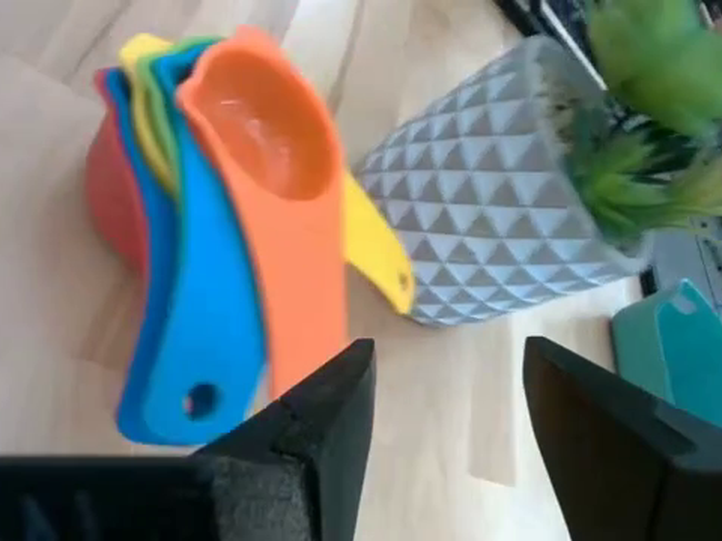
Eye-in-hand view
Prompt: Which sits closer to the camera, the surface at (14, 203) or the light blue handle at (188, 325), in this frame?
Response: Looks like the light blue handle at (188, 325).

Prompt: what's the gap in depth from the red cup at (109, 190) to the surface at (342, 110)
Response: Depth difference is 140 mm.

Prompt: Please report the distance between the lens and the surface at (17, 377).
Response: About 157 mm.

Prompt: Any idea how far the light blue handle at (188, 325) is from the red cup at (109, 190)?
Response: ~71 mm

Prompt: Depth to the surface at (298, 283), please.
Response: It's about 153 mm away.

